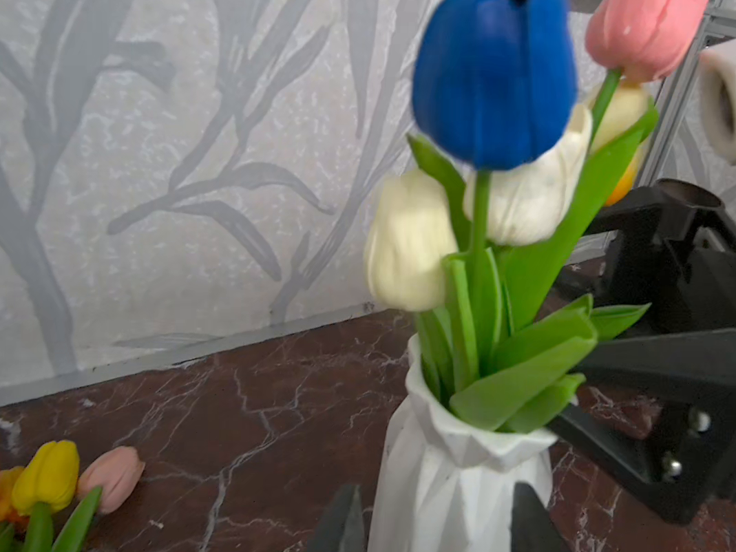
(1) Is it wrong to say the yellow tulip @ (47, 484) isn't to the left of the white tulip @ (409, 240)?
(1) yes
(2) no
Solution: 1
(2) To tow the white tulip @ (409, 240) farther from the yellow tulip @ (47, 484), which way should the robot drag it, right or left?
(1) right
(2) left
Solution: 1
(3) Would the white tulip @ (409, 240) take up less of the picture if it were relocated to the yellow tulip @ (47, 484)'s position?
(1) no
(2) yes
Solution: 2
